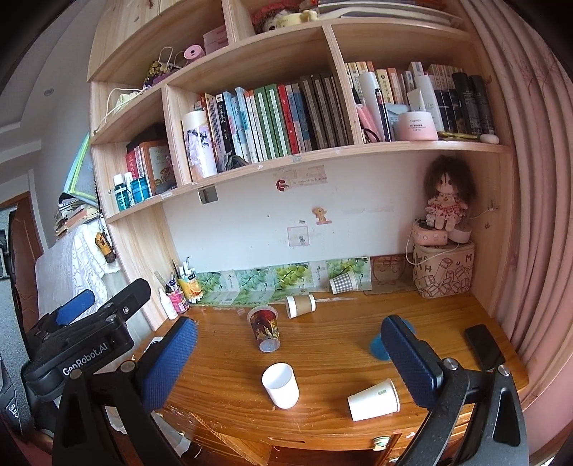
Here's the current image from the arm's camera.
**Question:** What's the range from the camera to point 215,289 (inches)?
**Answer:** around 36.2 in

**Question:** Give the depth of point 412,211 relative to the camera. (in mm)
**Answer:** around 633 mm

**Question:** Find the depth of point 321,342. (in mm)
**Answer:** around 542 mm

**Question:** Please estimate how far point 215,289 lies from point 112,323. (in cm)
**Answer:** around 88.3 cm

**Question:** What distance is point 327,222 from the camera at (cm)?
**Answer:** around 71.2 cm

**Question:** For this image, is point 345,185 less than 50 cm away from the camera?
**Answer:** no

